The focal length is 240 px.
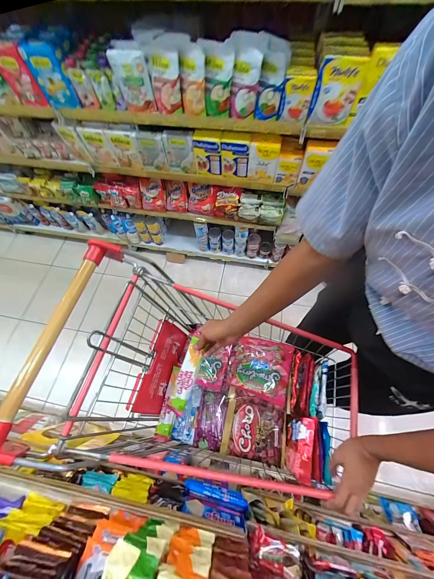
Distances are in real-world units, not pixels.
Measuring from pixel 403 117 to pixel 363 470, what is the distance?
59.4cm

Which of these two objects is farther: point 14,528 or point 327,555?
point 327,555

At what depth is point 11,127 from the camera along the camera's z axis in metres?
1.141

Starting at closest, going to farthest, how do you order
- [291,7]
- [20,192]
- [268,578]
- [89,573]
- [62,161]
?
[89,573]
[268,578]
[291,7]
[62,161]
[20,192]

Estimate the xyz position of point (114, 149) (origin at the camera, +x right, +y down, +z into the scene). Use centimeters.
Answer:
(-45.4, -62.1, 104.7)

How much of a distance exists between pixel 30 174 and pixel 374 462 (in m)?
2.073

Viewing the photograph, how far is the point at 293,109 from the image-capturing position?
2.451 ft

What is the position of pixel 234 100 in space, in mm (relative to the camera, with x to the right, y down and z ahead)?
(57, -619, 773)

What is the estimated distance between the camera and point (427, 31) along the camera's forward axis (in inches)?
6.03

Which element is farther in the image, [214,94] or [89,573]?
[214,94]

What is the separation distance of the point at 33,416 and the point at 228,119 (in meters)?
1.510

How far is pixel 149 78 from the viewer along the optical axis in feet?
2.591

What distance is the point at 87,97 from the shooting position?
2.961 feet

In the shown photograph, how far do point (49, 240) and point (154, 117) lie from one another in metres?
1.452

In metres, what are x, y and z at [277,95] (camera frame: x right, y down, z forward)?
(0.188, -0.605, 0.736)

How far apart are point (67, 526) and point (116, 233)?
58.48 inches

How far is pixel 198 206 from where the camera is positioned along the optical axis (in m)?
1.245

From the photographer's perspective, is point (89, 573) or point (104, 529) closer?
point (89, 573)

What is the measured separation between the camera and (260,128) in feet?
2.705

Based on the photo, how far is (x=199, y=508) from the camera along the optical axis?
0.631 metres

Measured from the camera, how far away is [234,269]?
1.571 meters

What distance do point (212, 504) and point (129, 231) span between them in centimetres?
140.9

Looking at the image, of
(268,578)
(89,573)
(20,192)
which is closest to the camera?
(89,573)
